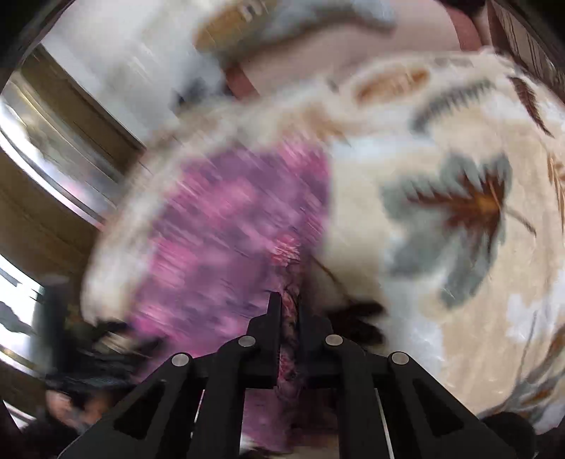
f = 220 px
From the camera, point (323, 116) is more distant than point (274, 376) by 21 cm.
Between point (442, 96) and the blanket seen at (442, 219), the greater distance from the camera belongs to point (442, 96).
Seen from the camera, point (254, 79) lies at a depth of 45 cm.
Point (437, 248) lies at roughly 13 cm from the camera.
